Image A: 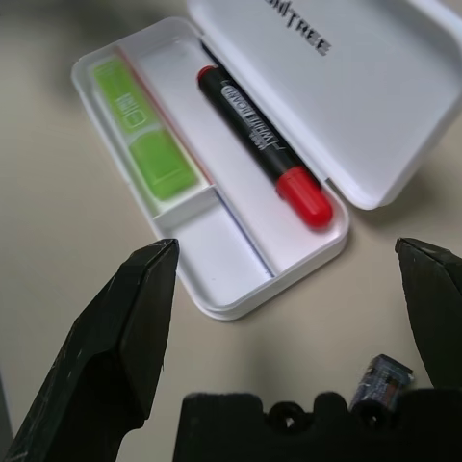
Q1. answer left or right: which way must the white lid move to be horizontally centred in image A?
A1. Left.

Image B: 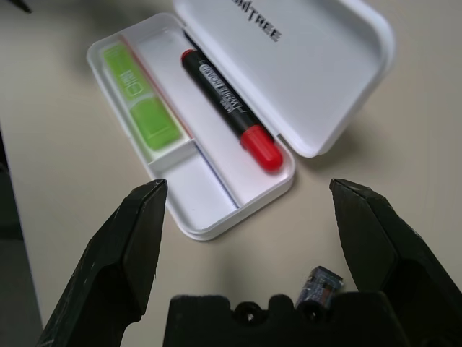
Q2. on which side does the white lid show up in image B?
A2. Right.

